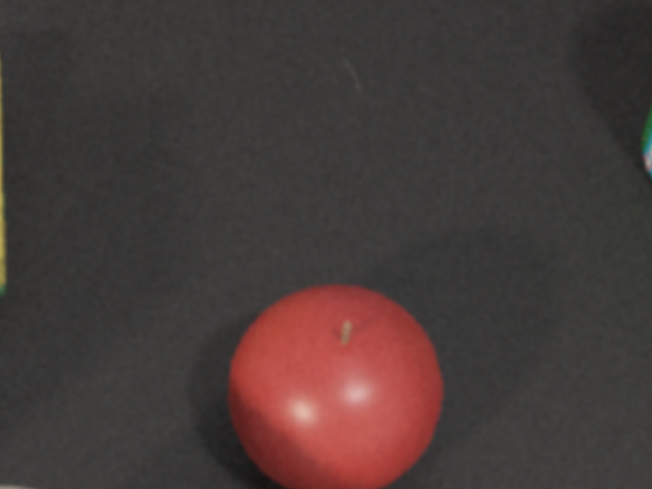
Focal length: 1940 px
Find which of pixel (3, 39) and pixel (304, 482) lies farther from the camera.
pixel (3, 39)
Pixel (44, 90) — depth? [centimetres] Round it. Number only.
78
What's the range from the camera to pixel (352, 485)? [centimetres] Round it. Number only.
66
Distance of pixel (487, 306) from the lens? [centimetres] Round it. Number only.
75
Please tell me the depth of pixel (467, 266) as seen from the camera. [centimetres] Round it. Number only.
76
